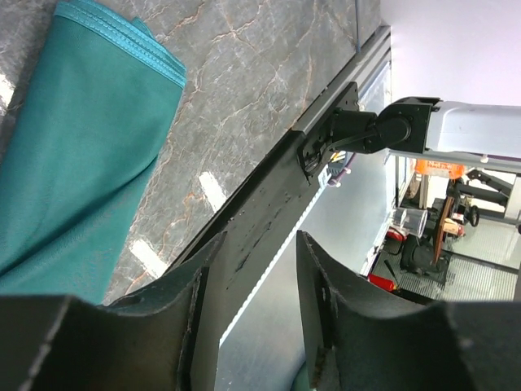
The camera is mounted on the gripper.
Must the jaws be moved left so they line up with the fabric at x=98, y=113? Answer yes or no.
yes
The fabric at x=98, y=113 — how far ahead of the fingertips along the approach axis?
3.4in
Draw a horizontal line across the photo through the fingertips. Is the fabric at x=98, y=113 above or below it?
above
